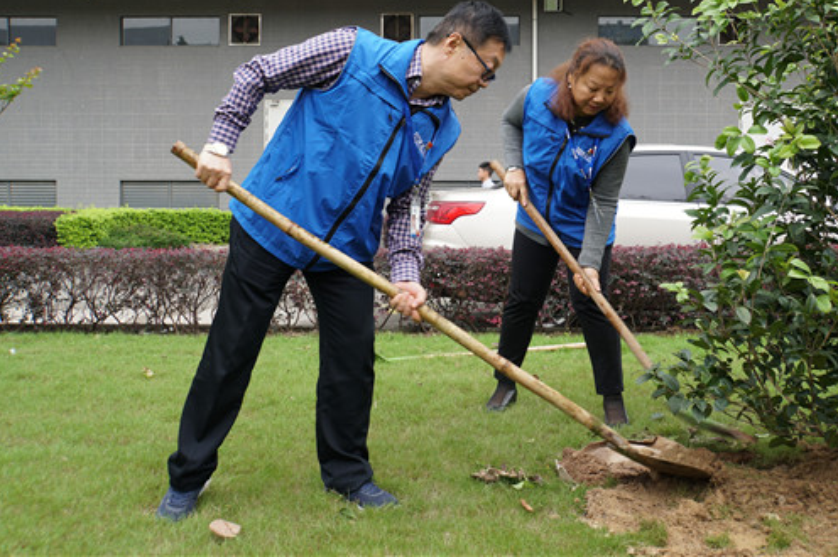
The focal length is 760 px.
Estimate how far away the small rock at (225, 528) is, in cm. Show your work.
Edge pixels: (208, 524), (239, 534)
True size ≈ 11.0 cm
Size in the image = √((239 - 208)² + (534 - 524)²) = 33 px
Depth = focal length · true size / size in the image = 760 · 11.0 / 33 = 253.3 cm
